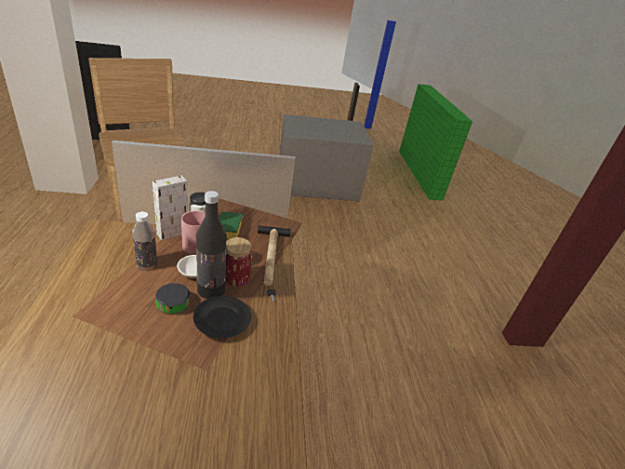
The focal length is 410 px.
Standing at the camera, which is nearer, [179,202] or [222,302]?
[222,302]

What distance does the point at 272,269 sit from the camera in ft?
3.90

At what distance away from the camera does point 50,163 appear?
2384mm

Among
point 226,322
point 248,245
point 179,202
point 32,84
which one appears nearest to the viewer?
point 226,322

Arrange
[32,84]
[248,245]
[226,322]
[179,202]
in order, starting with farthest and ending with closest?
[32,84]
[179,202]
[248,245]
[226,322]

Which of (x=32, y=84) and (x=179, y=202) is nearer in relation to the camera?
(x=179, y=202)

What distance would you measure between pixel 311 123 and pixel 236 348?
2204 millimetres

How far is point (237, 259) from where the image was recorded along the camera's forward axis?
42.49 inches

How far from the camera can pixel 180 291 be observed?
1.04m

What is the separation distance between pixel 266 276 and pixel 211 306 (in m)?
0.18

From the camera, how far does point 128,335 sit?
0.94 m

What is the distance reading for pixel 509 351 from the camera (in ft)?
6.45

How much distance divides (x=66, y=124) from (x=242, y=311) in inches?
75.46

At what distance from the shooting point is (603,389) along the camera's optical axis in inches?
73.40

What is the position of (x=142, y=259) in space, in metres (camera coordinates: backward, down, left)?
(-1.107, 0.069, 0.473)

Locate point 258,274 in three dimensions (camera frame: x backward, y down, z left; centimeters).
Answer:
(-119.3, 11.9, 16.2)

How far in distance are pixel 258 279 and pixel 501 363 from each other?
4.302ft

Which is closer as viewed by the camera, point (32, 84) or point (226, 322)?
point (226, 322)

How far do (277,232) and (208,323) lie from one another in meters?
0.44

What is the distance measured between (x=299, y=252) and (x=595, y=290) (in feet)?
5.64

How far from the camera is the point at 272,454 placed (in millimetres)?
775

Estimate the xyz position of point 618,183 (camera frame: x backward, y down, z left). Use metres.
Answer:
(-1.521, -0.178, -1.071)

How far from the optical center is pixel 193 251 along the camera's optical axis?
1218 mm
